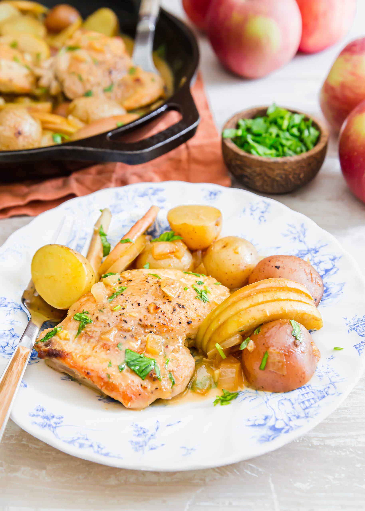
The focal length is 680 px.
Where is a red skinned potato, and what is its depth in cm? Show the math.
Pixel: (280, 357)
Edge pixels: (246, 376), (311, 339)
Size in pixels = sqrt((311 - 246)**2 + (376 - 339)**2) = 75 px
Actual size ~ 4.5 cm
Depth = focal length * actual size / size in pixels = 680 * 4.5 / 75 = 40.8 cm
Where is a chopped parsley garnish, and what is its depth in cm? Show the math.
Pixel: (275, 134)
Edge pixels: (223, 134), (319, 133)
Size in pixels = sqrt((319 - 223)**2 + (134 - 133)**2) = 96 px
Actual size ~ 8.5 cm
Depth = focal length * actual size / size in pixels = 680 * 8.5 / 96 = 60.2 cm
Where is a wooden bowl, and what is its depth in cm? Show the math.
Pixel: (274, 166)
Edge pixels: (223, 155), (321, 164)
Size in pixels = sqrt((321 - 223)**2 + (164 - 155)**2) = 98 px
Actual size ~ 8.5 cm
Depth = focal length * actual size / size in pixels = 680 * 8.5 / 98 = 59.0 cm
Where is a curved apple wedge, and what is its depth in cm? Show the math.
Pixel: (264, 317)
Edge pixels: (209, 338), (316, 307)
Size in pixels = sqrt((316 - 209)**2 + (338 - 307)**2) = 111 px
Actual size ~ 6.8 cm
Depth = focal length * actual size / size in pixels = 680 * 6.8 / 111 = 41.7 cm
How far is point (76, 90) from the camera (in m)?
0.699
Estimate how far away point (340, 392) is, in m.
0.389
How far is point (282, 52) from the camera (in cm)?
74.0
